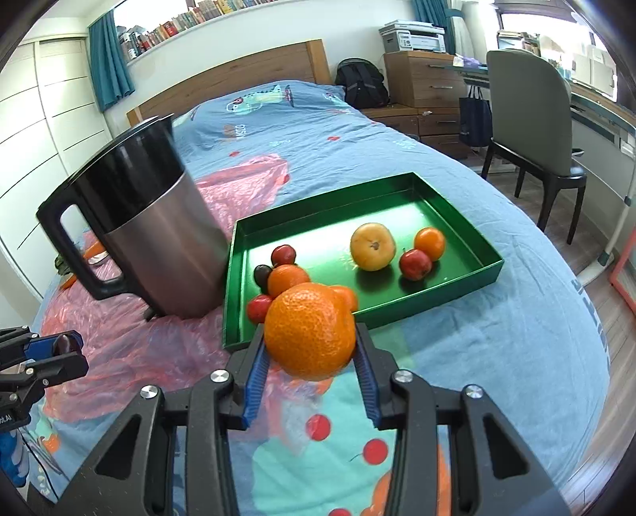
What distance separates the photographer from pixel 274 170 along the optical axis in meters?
0.540

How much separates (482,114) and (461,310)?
1.606 meters

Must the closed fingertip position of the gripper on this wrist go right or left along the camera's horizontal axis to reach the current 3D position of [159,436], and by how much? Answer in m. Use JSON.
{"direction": "left", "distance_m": 0.047}

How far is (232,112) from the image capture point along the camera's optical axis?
106.3 cm

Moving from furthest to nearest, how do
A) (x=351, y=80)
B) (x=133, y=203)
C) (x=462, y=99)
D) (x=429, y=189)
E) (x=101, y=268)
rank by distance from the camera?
(x=351, y=80) → (x=462, y=99) → (x=101, y=268) → (x=429, y=189) → (x=133, y=203)

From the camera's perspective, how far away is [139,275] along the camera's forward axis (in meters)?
0.236

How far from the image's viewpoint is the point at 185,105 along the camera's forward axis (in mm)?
1334

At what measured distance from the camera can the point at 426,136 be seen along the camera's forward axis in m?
1.391

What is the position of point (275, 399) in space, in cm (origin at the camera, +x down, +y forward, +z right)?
(11.1, 18.2, -3.0)

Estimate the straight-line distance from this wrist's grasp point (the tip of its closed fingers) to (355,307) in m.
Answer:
0.095

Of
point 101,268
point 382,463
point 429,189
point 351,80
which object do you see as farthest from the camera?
point 351,80

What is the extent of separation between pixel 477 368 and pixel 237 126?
129.3 centimetres

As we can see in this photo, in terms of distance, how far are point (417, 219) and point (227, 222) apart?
306 mm

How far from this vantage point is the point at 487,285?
0.213 meters

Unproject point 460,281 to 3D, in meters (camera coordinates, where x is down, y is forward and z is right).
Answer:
(0.014, 0.202, 0.143)

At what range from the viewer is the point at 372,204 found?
363mm

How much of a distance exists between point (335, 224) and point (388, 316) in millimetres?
174

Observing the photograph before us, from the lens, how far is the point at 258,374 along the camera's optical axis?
8.8 cm

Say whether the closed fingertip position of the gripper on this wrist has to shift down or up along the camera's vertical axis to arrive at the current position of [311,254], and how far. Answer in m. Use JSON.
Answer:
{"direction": "up", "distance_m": 0.052}

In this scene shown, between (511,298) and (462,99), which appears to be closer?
(511,298)

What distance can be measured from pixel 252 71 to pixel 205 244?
168.9cm

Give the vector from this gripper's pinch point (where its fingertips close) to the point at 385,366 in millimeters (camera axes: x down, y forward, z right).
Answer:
(1, -45, 27)

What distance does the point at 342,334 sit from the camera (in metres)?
0.095

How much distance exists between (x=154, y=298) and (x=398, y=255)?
0.309 meters

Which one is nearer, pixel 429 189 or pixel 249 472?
pixel 249 472

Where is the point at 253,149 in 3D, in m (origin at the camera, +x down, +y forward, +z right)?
(-0.410, 0.774, -0.200)

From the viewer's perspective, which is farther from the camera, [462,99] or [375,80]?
[375,80]
